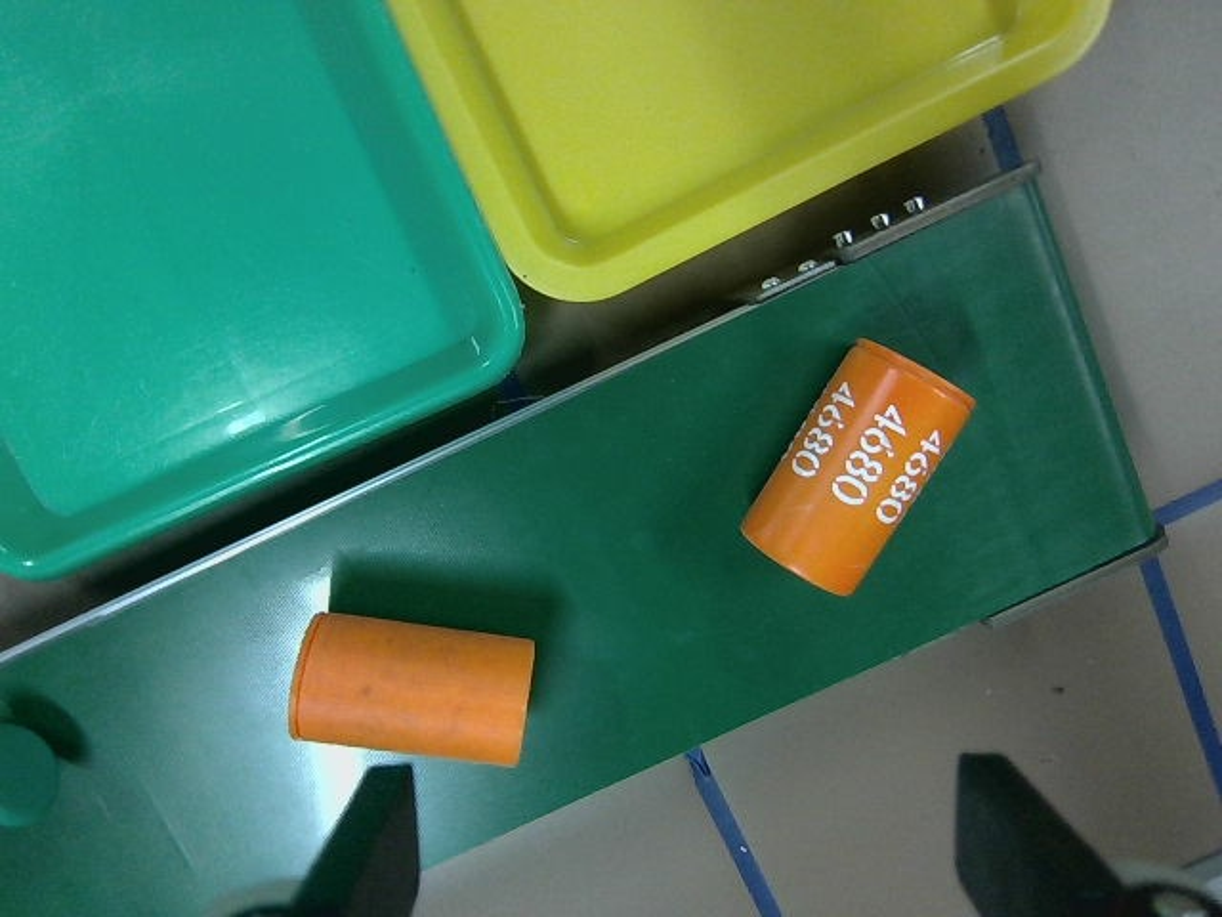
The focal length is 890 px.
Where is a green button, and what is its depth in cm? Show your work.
Position in the image: (27, 763)
Opposite edges: (29, 732), (29, 824)
Apparent size = 824 - 732 = 92 px
Actual size ≈ 3.4 cm
Depth = focal length · actual size / apparent size = 890 · 3.4 / 92 = 32.9 cm
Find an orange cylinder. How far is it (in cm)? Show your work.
Position in the image: (884, 421)
Opposite edges: (793, 569), (919, 367)
Apparent size = √((919 - 793)² + (569 - 367)²) = 238 px
Actual size ≈ 8.2 cm
Depth = focal length · actual size / apparent size = 890 · 8.2 / 238 = 30.7 cm
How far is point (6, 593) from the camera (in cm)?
39.4
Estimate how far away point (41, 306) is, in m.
0.37
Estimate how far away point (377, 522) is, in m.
0.33
